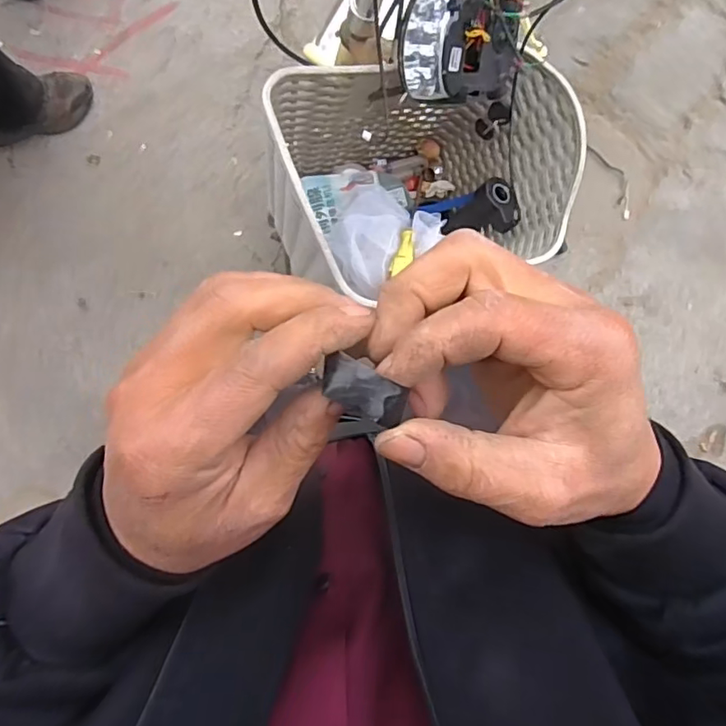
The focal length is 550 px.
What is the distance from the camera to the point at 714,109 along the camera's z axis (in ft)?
4.54

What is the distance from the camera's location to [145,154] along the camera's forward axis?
1.26 metres

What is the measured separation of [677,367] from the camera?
1.46m

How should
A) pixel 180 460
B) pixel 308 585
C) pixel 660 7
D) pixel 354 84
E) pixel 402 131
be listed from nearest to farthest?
1. pixel 180 460
2. pixel 308 585
3. pixel 354 84
4. pixel 402 131
5. pixel 660 7

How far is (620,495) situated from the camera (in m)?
0.20

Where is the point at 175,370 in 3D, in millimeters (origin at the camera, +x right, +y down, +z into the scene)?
(-63, 3, 185)

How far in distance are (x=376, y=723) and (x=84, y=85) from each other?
1.37 meters

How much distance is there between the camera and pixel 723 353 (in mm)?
1461

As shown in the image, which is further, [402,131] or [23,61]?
[23,61]

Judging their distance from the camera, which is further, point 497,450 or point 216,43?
point 216,43

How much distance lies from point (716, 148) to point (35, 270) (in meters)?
1.71

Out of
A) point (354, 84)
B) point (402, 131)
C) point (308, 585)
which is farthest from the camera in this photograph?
point (402, 131)

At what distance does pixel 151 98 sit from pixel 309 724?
134.1 centimetres

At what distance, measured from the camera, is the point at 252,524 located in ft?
0.68

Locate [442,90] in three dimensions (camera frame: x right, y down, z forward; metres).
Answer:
(0.080, -0.272, 0.547)

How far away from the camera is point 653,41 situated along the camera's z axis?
135.7 centimetres

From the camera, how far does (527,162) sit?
0.68 m

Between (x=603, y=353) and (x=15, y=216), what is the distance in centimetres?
142.9

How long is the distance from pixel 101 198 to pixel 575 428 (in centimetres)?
134.7

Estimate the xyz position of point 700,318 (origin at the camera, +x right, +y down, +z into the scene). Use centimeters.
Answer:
(90.0, -11.8, 145.2)

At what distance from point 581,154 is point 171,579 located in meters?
0.60

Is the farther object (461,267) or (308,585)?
(308,585)

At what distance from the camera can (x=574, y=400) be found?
0.19m
